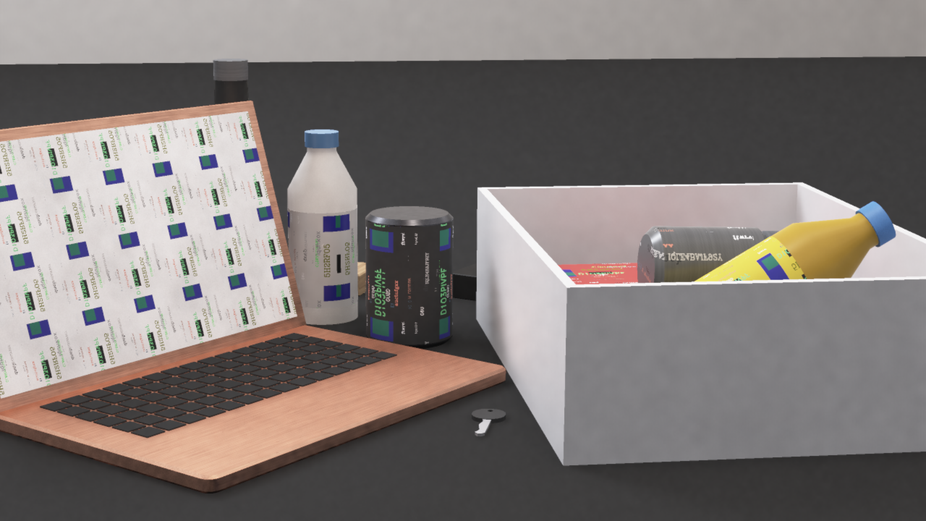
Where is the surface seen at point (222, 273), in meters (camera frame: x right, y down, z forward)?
(-0.196, 0.010, 1.283)

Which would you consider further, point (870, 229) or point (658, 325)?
point (870, 229)

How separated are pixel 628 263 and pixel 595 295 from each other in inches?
16.34

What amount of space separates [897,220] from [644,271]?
0.830 meters

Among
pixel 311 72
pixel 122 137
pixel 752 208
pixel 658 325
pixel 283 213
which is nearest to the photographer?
pixel 658 325

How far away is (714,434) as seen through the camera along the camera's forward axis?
1044 millimetres

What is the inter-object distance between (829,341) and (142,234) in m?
0.530

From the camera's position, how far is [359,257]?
1.681m

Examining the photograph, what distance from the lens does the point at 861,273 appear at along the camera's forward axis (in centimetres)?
128.4

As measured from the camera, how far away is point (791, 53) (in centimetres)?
439.3

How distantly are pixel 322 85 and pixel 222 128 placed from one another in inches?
88.38

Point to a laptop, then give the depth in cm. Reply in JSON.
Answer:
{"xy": [179, 307], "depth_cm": 124.2}

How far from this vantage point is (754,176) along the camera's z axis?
2.262 m

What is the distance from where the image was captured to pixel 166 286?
4.050 ft

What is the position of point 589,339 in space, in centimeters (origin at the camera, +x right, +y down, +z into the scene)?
(8.2, 5.1, 101.8)

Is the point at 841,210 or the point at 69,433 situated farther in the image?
the point at 841,210

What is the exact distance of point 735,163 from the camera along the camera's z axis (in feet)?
7.833

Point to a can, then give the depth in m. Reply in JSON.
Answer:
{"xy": [409, 276], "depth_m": 1.300}

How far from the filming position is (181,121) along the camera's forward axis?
1.277 meters
